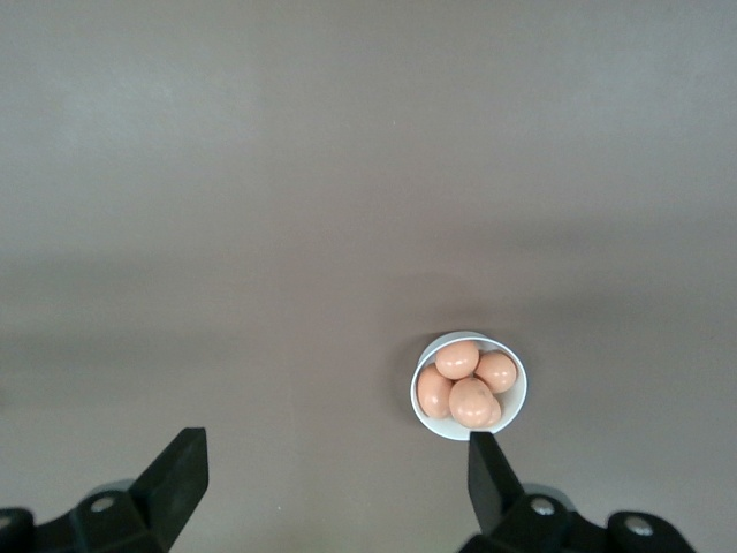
Question: Any idea how far the surface at (270, 340) is from the surface at (630, 500)? I need it in inches.
Answer: ~18.9 in.

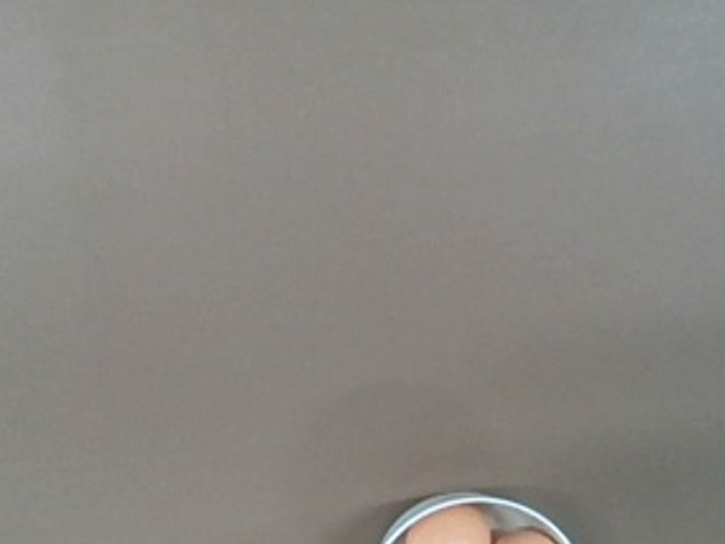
Question: Any idea how far the surface at (585, 54) is from the surface at (407, 164)? I need it in inches.
Answer: ~4.4 in.

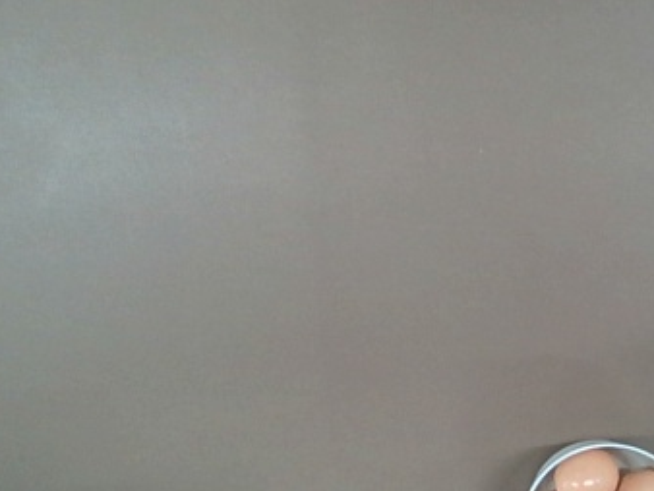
Question: Any idea how far the surface at (101, 64) is from the surface at (610, 389)? I need it in inches.
Answer: ~17.1 in.

